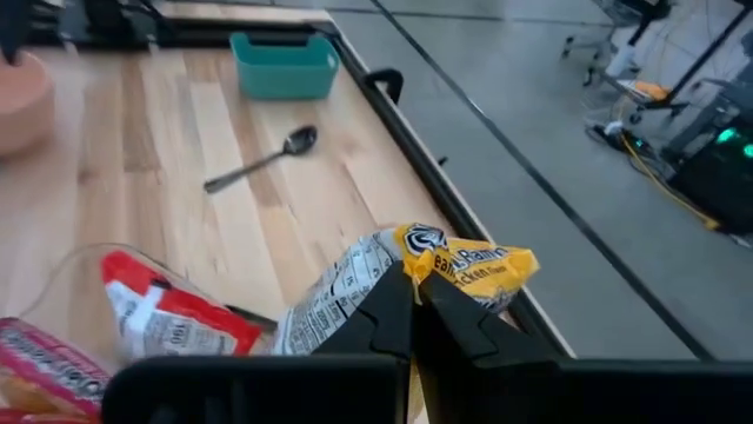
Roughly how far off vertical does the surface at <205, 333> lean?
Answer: 57°
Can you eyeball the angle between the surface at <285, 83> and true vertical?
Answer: 4°
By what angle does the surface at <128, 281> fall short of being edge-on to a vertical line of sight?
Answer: 68°
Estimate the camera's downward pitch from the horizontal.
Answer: 46°
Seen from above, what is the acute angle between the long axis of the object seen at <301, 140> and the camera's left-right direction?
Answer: 45°
